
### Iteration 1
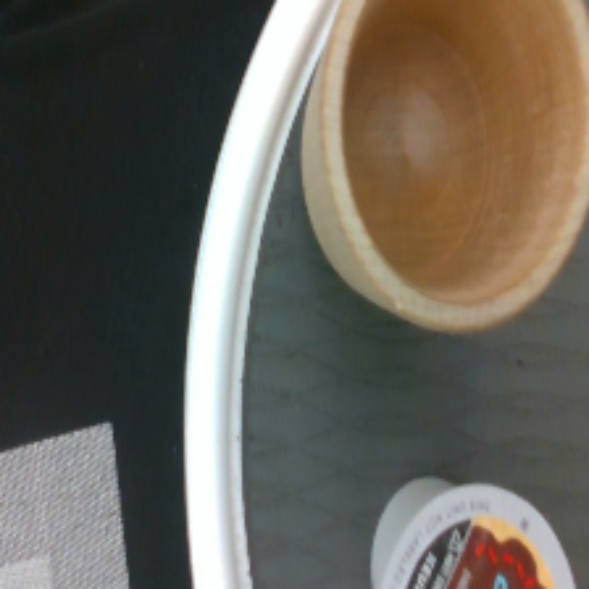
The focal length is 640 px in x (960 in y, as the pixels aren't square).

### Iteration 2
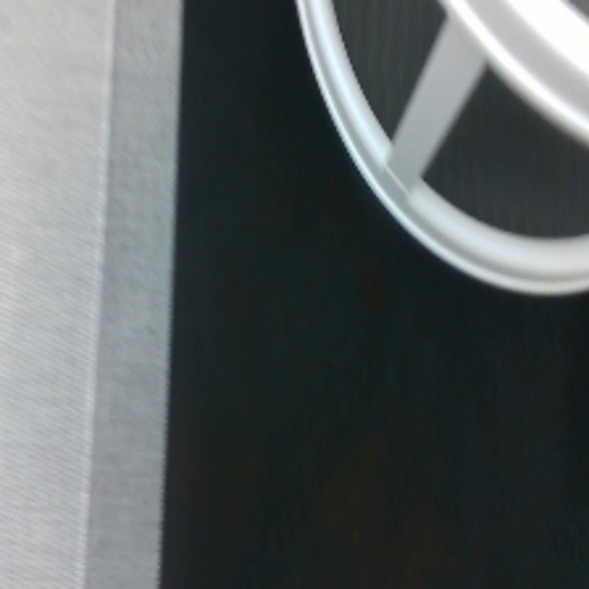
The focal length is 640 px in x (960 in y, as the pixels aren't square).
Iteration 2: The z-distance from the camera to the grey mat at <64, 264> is 15.2 inches.
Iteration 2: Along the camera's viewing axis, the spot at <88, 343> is 15.0 inches out.
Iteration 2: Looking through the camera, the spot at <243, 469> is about 15.0 inches away.
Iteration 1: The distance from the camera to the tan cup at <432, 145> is 7.3 inches.
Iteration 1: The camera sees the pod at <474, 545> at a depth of 6.3 inches.
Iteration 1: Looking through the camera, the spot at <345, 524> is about 8.0 inches away.
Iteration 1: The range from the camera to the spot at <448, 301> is 5.4 inches.
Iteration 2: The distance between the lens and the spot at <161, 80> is 15.9 inches.
